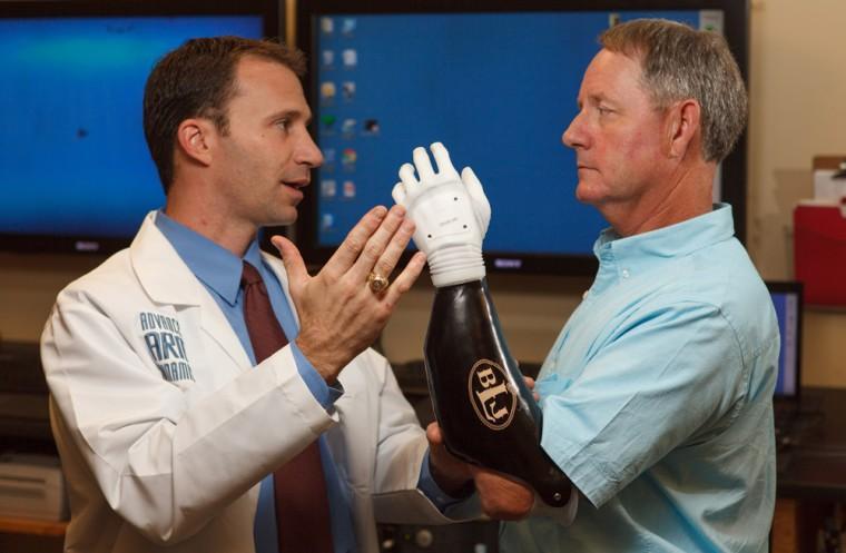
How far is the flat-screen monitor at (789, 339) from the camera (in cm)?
261.9
